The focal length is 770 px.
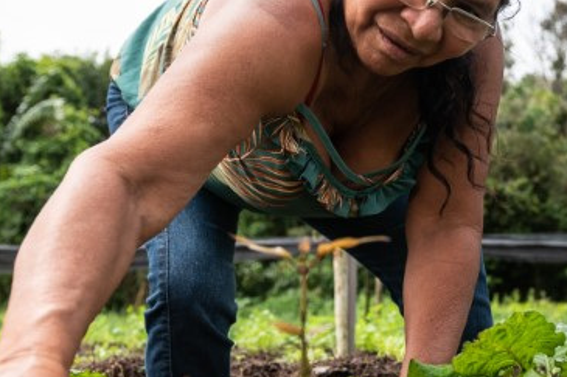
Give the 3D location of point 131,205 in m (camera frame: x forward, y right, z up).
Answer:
(1.34, -0.25, -0.03)

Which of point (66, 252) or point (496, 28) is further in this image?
point (496, 28)

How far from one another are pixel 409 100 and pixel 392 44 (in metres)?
0.43

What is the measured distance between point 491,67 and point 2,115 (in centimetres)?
1297

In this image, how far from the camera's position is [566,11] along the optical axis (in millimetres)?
15543

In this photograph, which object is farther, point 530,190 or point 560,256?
point 530,190

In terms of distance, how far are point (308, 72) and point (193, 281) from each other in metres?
0.72

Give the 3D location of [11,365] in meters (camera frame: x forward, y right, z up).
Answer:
(1.09, -0.36, -0.24)

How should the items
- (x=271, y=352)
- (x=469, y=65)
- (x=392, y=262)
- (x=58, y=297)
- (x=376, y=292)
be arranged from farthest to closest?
(x=376, y=292) > (x=271, y=352) > (x=392, y=262) > (x=469, y=65) > (x=58, y=297)

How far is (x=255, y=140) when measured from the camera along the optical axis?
198cm

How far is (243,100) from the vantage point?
1.52m

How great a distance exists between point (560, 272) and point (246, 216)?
431cm

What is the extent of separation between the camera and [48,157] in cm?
1265

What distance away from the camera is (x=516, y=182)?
32.6 ft

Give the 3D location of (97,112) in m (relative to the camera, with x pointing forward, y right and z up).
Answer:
(12.96, -2.96, 1.23)

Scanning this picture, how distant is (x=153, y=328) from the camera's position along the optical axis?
86.6 inches

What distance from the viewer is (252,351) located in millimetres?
4148

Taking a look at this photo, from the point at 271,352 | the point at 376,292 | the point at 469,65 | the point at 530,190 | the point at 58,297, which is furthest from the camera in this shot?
the point at 530,190

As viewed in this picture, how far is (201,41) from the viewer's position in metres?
1.51

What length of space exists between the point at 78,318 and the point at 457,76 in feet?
4.27

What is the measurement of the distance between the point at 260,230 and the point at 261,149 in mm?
9024

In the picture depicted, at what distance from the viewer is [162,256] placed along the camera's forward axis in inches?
86.5

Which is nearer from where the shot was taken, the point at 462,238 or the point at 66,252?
the point at 66,252
